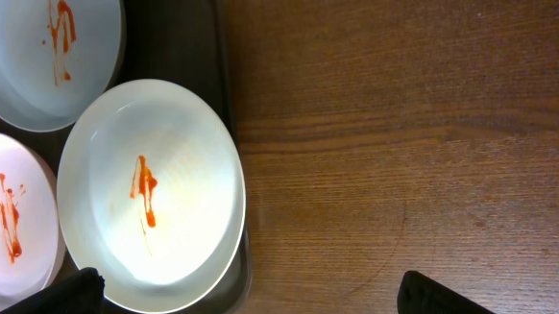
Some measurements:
### Looking at the image, how far left or right of the fingertips is the tray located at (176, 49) (cm)? Leave out the unit. Positive means right.
-6.5

### Give the depth of the tray relative to the camera. Report lengths in cm. Leave out the unit.
27.3

### Gripper frame: the tray's up/down offset from the tool axis (cm)? Leave out the unit. Count up as positive.
5.6

